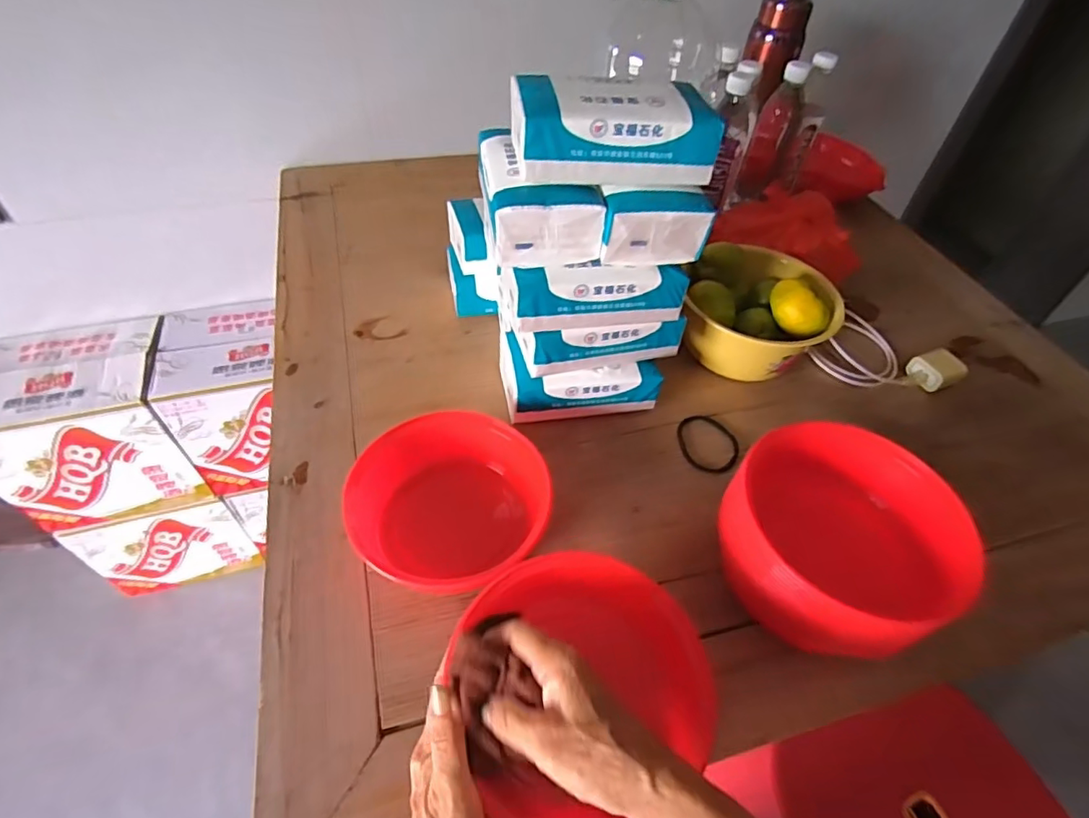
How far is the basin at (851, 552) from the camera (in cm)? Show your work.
Edges: (719, 542), (983, 542)
Real span: about 21.4 cm
Apparent span = 983 - 719 = 264 px
Focal length: about 560 px
Depth = focal length * real span / apparent span = 560 * 21.4 / 264 = 45.4 cm
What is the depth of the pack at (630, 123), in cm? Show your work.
Edges: (510, 128), (724, 132)
Real span: about 17.4 cm
Apparent span = sqrt((724 - 510)^2 + (132 - 128)^2) = 214 px
Depth = focal length * real span / apparent span = 560 * 17.4 / 214 = 45.5 cm
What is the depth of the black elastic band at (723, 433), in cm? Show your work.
Edges: (677, 444), (739, 444)
Real span: about 6.5 cm
Apparent span = 739 - 677 = 62 px
Depth = focal length * real span / apparent span = 560 * 6.5 / 62 = 58.7 cm
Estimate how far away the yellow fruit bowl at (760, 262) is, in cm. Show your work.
Edges: (684, 312), (845, 312)
Real span: about 19.0 cm
Apparent span = 845 - 684 = 161 px
Depth = focal length * real span / apparent span = 560 * 19.0 / 161 = 66.1 cm
